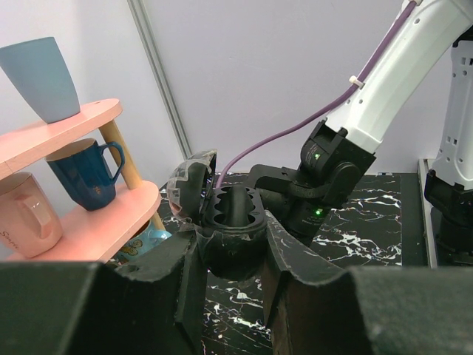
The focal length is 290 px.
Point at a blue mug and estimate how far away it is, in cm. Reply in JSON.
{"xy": [92, 174], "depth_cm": 47.8}
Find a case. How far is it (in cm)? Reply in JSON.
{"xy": [233, 237], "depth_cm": 10.0}
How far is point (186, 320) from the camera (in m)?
0.069
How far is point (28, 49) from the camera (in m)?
0.367
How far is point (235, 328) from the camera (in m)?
0.467
